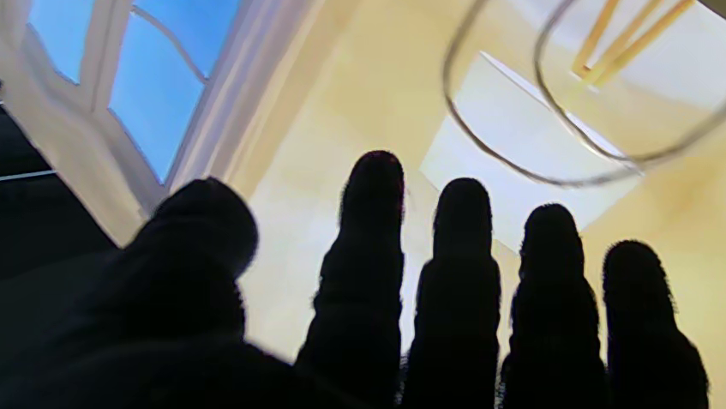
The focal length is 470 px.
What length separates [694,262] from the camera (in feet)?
1.561

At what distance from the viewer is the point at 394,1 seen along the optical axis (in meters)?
0.584

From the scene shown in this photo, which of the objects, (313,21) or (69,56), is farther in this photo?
(69,56)

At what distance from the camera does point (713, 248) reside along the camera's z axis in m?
0.464

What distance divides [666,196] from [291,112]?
0.492 m

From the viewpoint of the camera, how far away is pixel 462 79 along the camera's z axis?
0.561m

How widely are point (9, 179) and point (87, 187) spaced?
2.480 metres

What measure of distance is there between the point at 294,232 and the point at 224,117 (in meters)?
0.197

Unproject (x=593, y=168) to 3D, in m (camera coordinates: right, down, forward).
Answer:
(0.267, -0.042, 0.510)

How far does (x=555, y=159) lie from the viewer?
1.728 ft

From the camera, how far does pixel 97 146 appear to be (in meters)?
0.920

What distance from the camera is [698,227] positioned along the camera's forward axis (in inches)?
18.50

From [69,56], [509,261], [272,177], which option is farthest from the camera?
[69,56]

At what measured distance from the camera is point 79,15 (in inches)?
34.83

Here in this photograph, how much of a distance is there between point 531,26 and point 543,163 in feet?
0.522

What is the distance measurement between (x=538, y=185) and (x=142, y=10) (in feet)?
2.229

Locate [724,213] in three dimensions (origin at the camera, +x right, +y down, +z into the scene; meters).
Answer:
(0.390, 0.010, 0.455)

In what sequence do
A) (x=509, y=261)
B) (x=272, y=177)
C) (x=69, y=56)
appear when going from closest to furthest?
(x=509, y=261) < (x=272, y=177) < (x=69, y=56)

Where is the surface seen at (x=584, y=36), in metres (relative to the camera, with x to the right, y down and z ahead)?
(0.248, -0.189, 0.494)

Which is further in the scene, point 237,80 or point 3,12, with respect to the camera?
point 3,12

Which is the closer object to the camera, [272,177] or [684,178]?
[684,178]

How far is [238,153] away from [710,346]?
0.654m

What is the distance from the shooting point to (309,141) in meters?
0.675
